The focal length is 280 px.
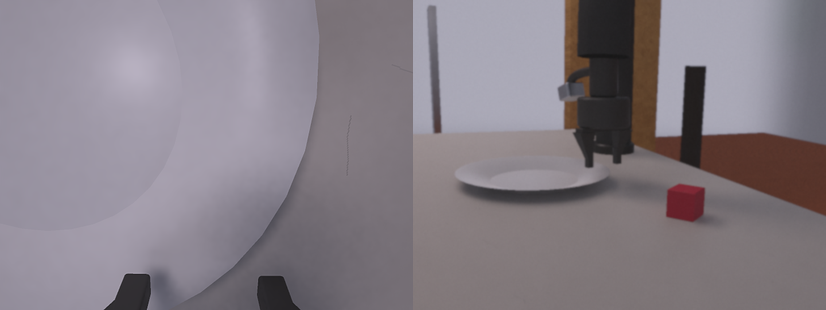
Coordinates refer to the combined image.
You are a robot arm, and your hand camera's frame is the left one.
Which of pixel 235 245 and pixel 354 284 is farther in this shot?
pixel 354 284

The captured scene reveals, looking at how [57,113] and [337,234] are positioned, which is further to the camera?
[337,234]

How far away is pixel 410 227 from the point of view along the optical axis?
0.138m

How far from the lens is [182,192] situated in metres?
0.124

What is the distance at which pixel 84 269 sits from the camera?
0.441ft

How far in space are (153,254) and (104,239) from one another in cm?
2.5

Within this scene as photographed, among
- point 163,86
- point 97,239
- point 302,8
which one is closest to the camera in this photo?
point 302,8

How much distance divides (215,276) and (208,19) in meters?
0.105

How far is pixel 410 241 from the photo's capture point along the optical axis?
14.1cm

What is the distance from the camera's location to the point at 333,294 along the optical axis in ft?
0.497

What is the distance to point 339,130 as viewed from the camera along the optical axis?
0.123 meters

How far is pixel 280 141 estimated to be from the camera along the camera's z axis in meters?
0.108

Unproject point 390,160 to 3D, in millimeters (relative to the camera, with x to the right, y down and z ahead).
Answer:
(83, 2, 127)

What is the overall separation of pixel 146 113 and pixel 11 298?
4.38 inches

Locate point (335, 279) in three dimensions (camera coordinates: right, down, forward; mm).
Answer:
(67, 65, 148)

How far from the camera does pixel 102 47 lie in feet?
0.358

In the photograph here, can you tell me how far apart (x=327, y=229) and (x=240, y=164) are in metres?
0.061
